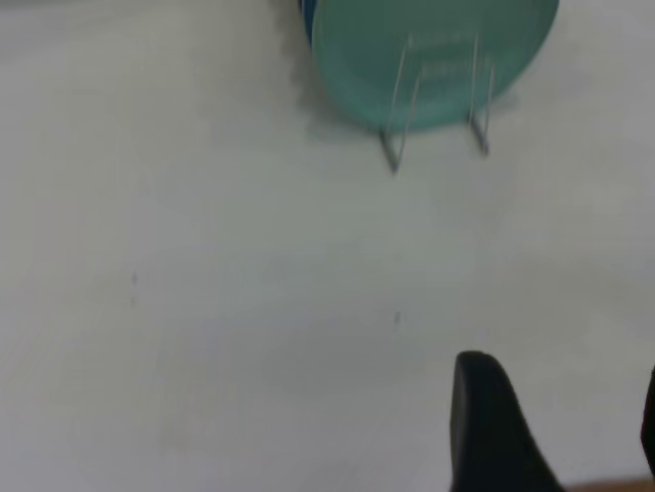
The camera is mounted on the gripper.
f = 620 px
**Question:** please estimate depth for the spot at (224, 402)
**Answer:** 39.5 cm

**Question:** From the camera, how far is the rack near (389, 152)?
**Answer:** 50.4 cm

**Question:** Depth to the spot at (342, 32), please.
**Answer:** 41.4 cm

**Question:** the camera and the spot at (627, 16) less than 140 cm apart?
**Answer:** yes

**Question:** Depth ordering question: the spot at (402, 454) in front of the spot at (189, 135) relative to the camera?
**Answer:** yes

**Question:** Along the viewing direction, how far away is the spot at (349, 168)?
**Answer:** 49.9 cm

